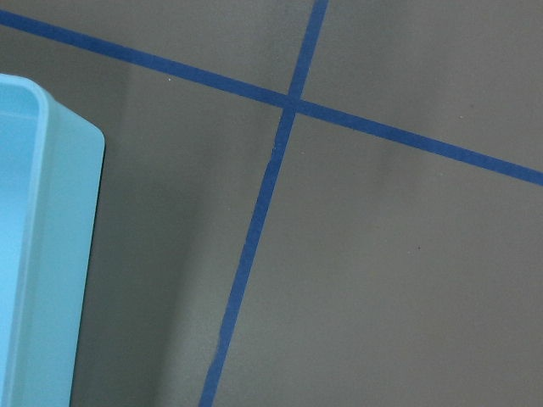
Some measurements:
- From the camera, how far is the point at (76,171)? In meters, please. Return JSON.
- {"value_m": 0.236}
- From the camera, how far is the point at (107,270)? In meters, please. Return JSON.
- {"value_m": 0.293}
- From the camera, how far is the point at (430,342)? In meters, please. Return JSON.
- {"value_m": 0.314}
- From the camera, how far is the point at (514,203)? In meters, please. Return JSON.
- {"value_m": 0.312}
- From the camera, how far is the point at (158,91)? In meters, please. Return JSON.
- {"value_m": 0.289}
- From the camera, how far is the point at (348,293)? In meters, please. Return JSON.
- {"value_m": 0.308}
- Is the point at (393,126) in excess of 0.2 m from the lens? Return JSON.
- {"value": true}
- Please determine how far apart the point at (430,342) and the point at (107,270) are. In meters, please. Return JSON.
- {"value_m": 0.259}
